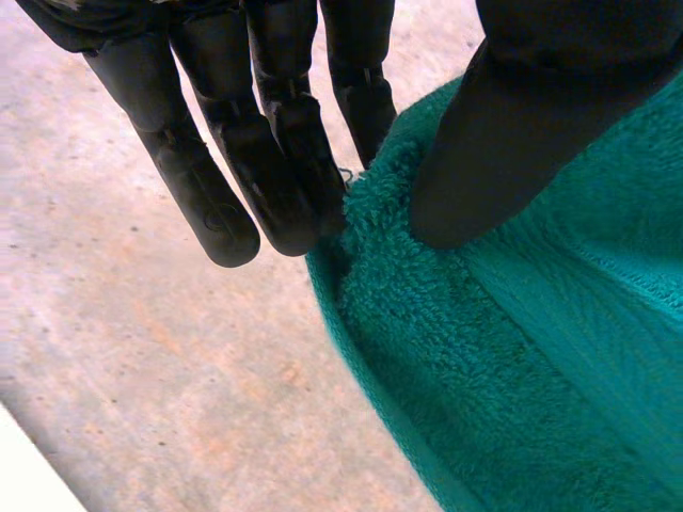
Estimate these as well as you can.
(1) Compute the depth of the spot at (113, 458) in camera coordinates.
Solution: 58.3 cm
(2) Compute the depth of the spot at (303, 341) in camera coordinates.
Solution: 62.4 cm
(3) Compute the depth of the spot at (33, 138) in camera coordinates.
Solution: 67.1 cm
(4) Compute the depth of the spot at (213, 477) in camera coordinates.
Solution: 58.1 cm
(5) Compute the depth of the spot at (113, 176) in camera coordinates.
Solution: 66.5 cm
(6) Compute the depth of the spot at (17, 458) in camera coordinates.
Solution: 56.7 cm
